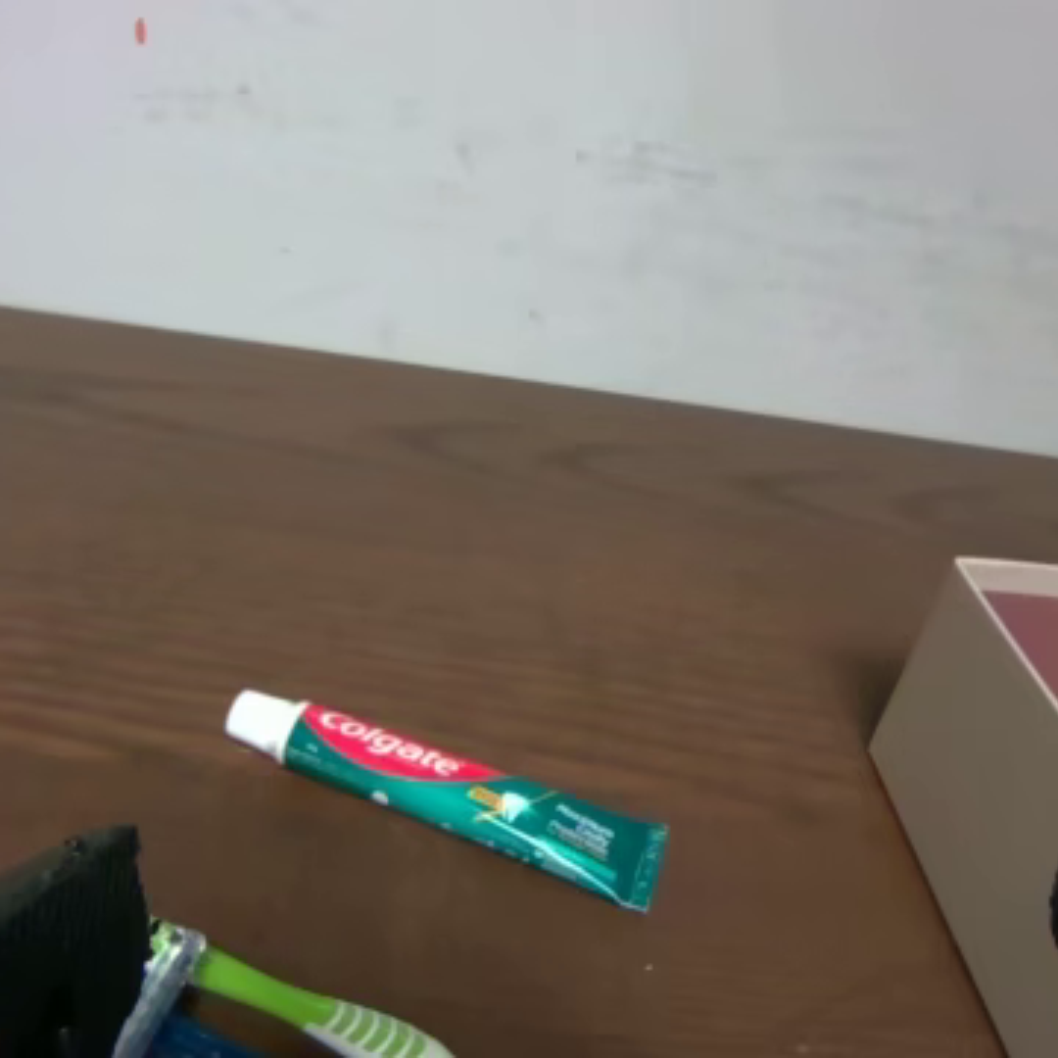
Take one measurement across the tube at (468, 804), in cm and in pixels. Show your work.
True size ≈ 14.6 cm
Edges: (226, 721), (657, 870)
Size in the image = √((657 - 226)² + (870 - 721)²) = 456 px
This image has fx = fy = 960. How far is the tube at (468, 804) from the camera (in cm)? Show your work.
Distance = focal length · true size / size in the image = 960 · 14.6 / 456 = 30.7 cm
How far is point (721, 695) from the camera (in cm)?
38.6
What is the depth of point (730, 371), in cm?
61.6
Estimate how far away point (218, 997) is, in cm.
24.2
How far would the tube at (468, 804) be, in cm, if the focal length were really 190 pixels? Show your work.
Distance = focal length · true size / size in the image = 190 · 14.6 / 456 = 6.1 cm
